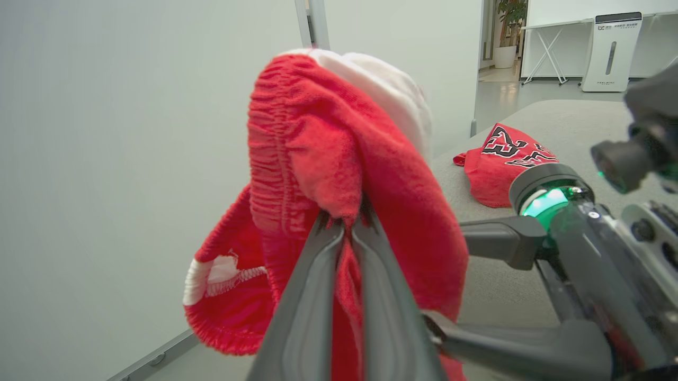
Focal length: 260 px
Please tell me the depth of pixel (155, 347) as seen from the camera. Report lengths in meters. 0.561
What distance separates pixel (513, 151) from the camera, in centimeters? 45.5
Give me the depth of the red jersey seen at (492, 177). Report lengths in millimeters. 434
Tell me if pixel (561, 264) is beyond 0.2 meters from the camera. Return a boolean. false
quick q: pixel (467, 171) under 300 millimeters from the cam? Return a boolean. false
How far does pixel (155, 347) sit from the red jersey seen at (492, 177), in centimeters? 78.2
